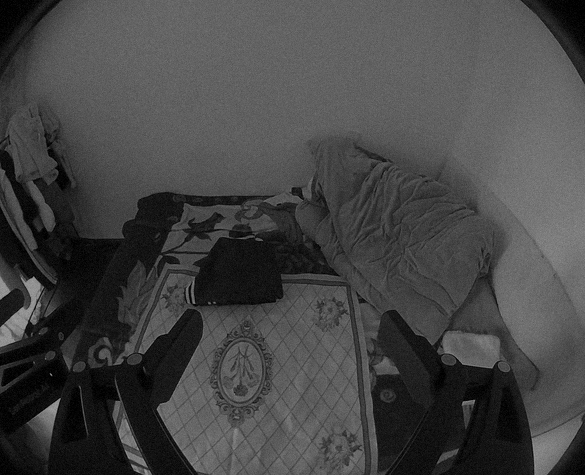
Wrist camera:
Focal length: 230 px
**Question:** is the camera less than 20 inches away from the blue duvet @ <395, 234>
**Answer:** nope

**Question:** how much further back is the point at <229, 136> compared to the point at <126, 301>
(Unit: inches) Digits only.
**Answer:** 14.2

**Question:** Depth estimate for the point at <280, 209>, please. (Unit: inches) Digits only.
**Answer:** 58.4

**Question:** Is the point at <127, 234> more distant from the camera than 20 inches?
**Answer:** yep

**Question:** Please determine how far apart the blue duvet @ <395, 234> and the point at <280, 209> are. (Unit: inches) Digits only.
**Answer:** 30.3

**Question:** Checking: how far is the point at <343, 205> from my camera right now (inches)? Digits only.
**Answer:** 46.0

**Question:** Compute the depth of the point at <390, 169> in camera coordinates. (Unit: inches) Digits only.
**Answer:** 42.4

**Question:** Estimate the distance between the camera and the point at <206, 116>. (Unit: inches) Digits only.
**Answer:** 45.7

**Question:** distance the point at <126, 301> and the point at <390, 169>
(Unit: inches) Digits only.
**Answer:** 62.4

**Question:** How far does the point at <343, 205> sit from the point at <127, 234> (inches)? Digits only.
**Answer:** 55.6

